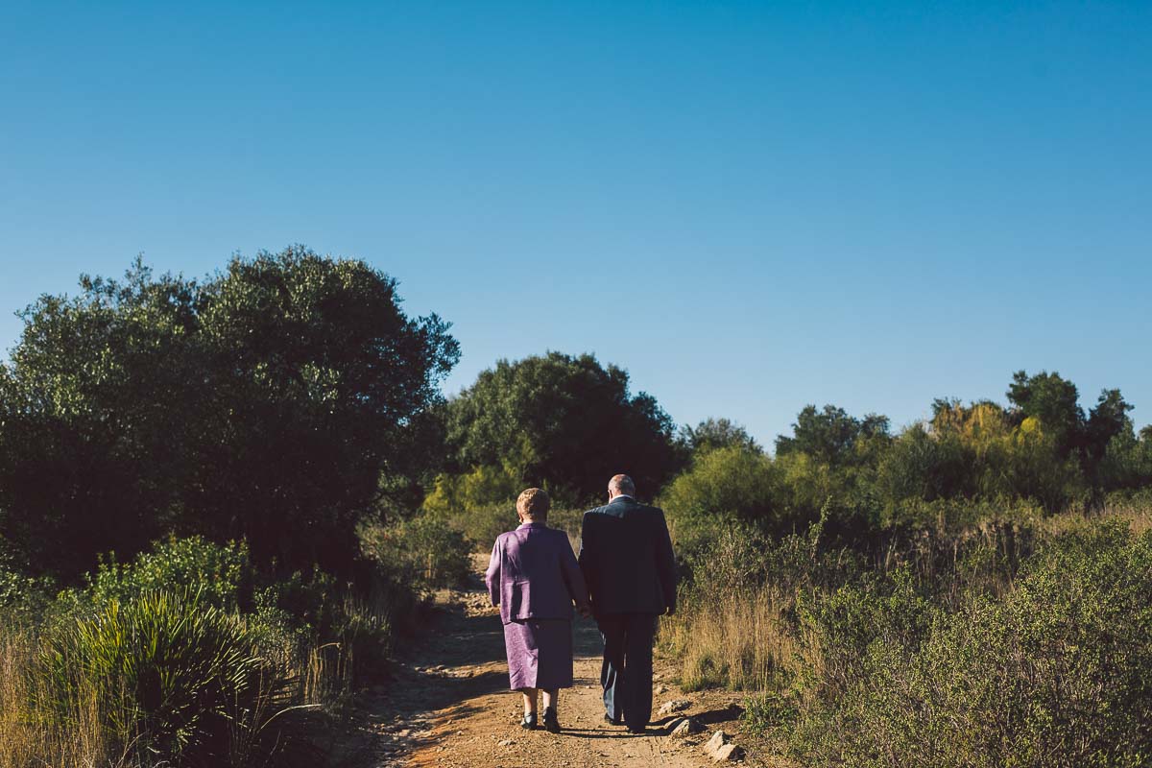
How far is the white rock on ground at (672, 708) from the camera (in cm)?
817.2
